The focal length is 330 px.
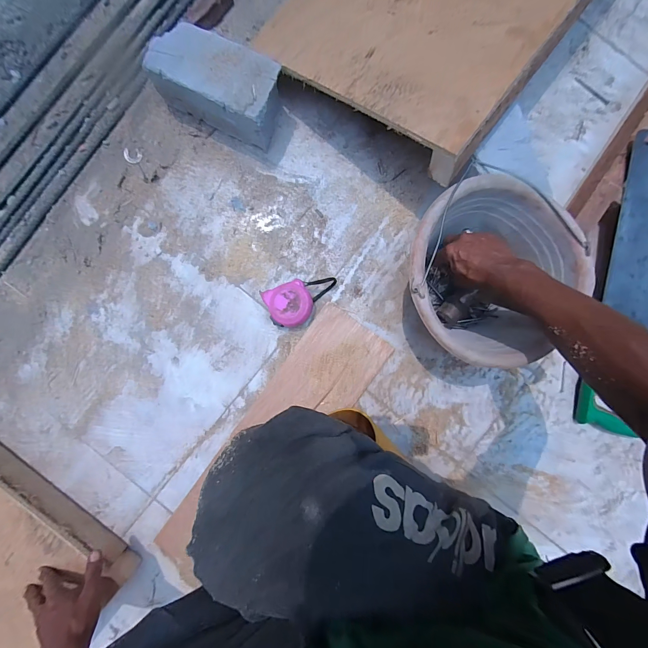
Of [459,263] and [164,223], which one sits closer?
[459,263]

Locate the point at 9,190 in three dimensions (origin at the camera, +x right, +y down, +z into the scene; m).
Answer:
(-0.581, -0.247, 0.607)

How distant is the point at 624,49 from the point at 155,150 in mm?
916

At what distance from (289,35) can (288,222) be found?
0.294 meters

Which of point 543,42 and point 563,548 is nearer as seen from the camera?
point 543,42

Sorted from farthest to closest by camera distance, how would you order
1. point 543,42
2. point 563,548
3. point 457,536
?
1. point 563,548
2. point 543,42
3. point 457,536

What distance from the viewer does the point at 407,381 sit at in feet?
1.997

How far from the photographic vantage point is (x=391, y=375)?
61.0cm

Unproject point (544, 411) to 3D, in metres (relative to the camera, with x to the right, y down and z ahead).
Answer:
(0.410, 0.163, 0.611)

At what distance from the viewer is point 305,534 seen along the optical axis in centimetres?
20.5

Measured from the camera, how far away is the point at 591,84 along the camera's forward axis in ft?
2.067

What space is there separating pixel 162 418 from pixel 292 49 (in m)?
0.672

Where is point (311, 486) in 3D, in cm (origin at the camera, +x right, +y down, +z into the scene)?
(-0.9, 10.9, 22.0)

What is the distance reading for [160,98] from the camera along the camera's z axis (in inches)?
24.07

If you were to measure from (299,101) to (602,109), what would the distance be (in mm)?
581

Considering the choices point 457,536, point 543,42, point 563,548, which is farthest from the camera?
point 563,548

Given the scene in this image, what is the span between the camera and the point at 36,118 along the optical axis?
0.617 metres

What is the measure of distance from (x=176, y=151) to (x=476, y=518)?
2.429ft

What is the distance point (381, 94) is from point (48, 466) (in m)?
0.857

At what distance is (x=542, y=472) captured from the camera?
23.59 inches

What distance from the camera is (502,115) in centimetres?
51.3

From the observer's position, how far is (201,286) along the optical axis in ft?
2.011

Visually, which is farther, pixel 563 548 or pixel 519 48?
pixel 563 548
